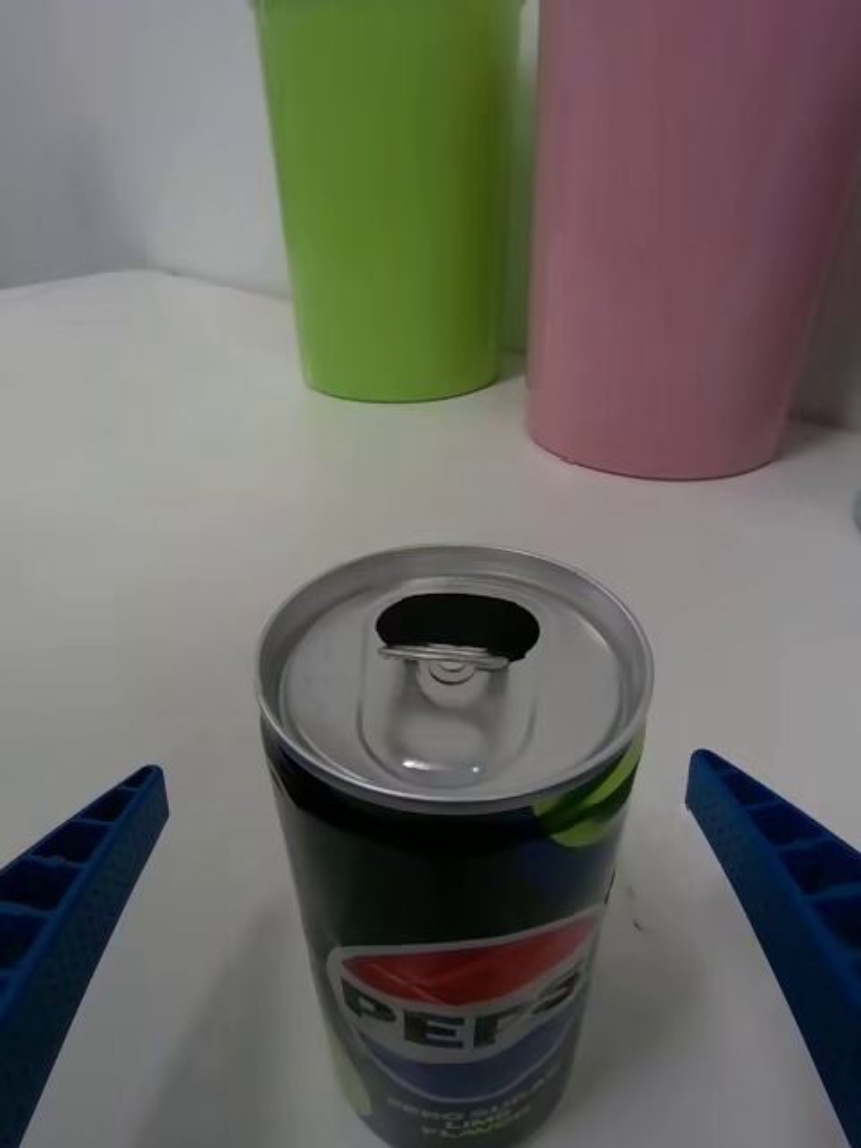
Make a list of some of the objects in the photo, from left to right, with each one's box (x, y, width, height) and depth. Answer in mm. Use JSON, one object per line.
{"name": "green plastic cup", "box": [255, 0, 265, 402], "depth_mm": 380}
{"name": "black pepsi can", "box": [258, 547, 395, 601], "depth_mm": 85}
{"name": "pink plastic cup", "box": [527, 0, 334, 479], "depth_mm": 288}

